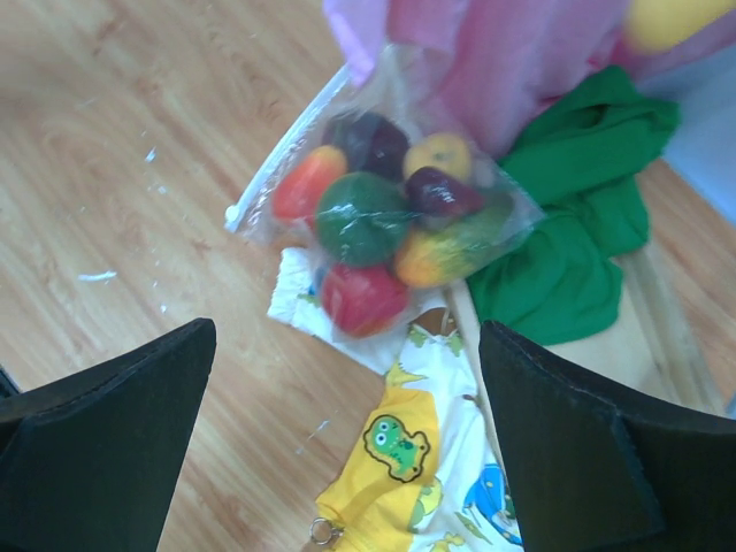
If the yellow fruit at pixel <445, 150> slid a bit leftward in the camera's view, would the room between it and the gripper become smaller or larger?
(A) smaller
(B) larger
(A)
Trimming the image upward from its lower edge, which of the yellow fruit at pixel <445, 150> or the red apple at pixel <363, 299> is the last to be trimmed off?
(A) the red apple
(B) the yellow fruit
(B)
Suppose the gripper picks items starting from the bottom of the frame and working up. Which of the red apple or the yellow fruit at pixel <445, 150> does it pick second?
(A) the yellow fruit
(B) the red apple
(A)
